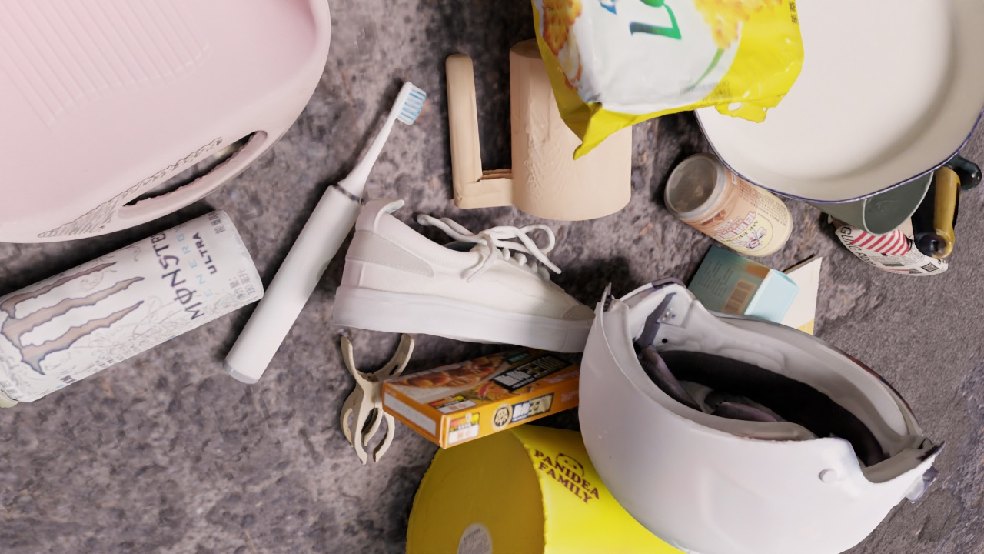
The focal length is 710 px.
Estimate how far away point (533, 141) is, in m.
0.43
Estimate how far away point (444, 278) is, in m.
0.46
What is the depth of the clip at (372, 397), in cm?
53.2
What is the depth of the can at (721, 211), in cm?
60.3
